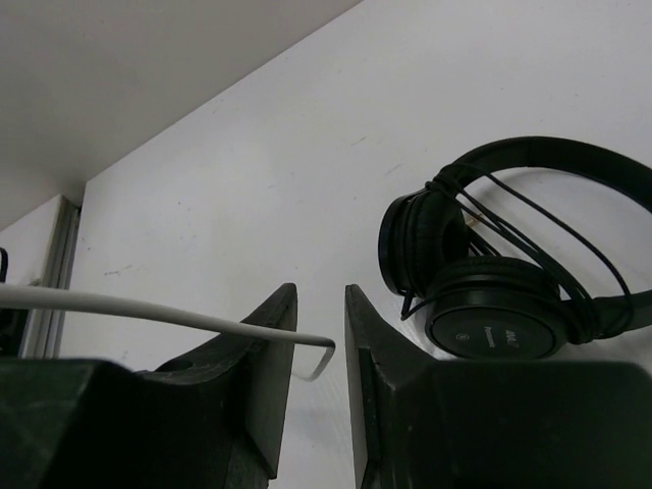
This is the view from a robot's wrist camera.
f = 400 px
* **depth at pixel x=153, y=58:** 56.3 cm
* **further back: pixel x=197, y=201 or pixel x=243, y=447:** pixel x=197, y=201
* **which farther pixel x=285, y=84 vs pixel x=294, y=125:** pixel x=285, y=84
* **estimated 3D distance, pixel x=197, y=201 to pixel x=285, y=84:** 20.8 cm
